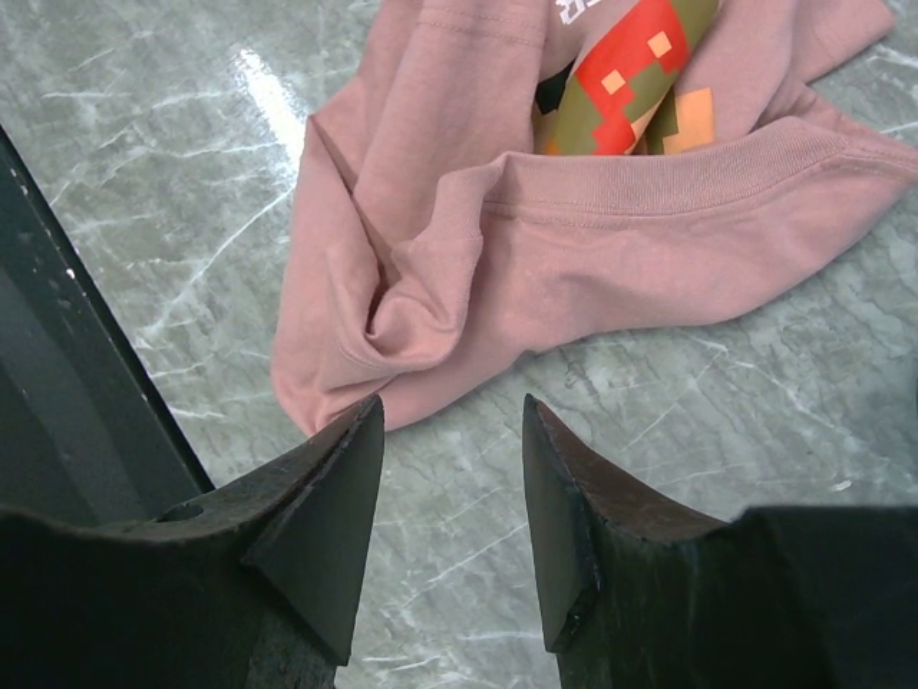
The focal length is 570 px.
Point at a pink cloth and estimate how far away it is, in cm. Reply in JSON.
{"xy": [453, 251], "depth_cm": 20.8}
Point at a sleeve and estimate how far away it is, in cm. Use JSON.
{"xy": [836, 29], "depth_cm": 24.0}
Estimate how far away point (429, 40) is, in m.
0.213
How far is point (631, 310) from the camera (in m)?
0.237
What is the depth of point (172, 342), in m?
0.302
